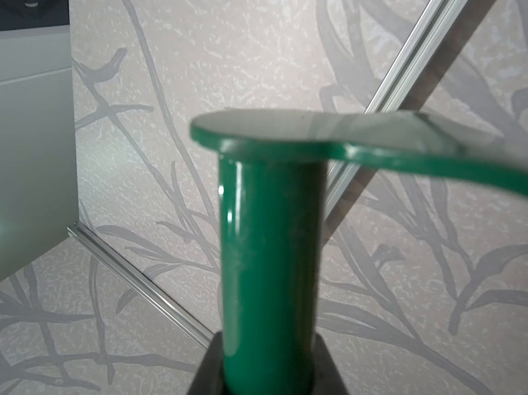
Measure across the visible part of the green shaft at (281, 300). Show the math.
Physical span ~ 2.1 cm
Edges: (223, 298), (315, 302)
Span in pixels = sqrt((315 - 223)**2 + (302 - 298)**2) = 92 px
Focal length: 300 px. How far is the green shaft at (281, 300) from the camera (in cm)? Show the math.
Distance = focal length * physical span / span in pixels = 300 * 2.1 / 92 = 6.8 cm
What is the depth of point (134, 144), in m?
0.62
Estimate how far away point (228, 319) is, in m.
0.07
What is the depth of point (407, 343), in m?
0.51
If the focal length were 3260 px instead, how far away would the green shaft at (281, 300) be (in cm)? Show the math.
Distance = focal length * physical span / span in pixels = 3260 * 2.1 / 92 = 74.4 cm
